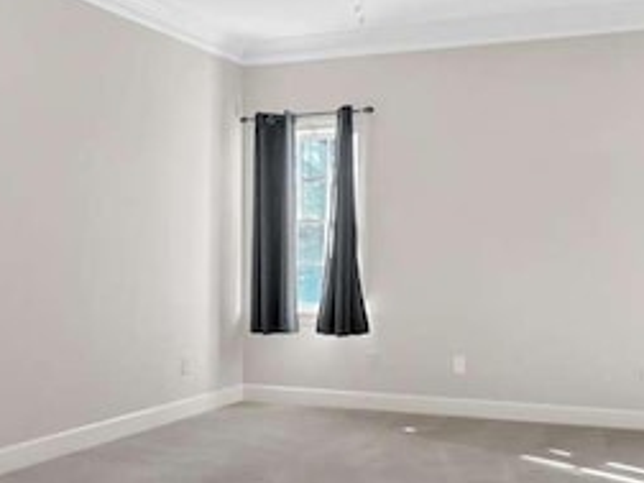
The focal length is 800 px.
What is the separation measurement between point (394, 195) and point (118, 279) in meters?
1.96

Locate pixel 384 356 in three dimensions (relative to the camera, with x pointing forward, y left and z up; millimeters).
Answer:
(5876, -478, -847)

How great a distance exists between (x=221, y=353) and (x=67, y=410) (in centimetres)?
151

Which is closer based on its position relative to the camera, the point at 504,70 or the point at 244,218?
the point at 504,70

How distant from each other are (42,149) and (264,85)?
2159 millimetres

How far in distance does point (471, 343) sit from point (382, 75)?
207cm

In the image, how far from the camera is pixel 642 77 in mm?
5023

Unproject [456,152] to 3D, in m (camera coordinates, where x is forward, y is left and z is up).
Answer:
(5.63, -0.96, 0.63)

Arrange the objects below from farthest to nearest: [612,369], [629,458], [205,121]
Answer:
[205,121] → [612,369] → [629,458]

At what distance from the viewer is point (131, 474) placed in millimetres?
4318

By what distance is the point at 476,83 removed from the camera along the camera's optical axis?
5.58 meters

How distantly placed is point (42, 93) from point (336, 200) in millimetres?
2070

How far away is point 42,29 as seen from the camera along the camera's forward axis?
187 inches

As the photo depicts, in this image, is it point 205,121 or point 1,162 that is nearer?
point 1,162

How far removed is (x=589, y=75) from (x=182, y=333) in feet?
10.8

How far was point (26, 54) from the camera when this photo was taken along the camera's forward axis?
4652mm

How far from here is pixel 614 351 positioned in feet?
16.6

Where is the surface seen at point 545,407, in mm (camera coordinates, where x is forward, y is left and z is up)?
(5259, -1523, -1129)

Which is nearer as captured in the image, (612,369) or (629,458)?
(629,458)

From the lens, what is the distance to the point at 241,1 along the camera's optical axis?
533 centimetres

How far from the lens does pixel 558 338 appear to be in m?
5.24

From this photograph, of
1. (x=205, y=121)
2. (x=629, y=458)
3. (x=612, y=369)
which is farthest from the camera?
(x=205, y=121)

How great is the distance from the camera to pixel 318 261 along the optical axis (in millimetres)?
6340
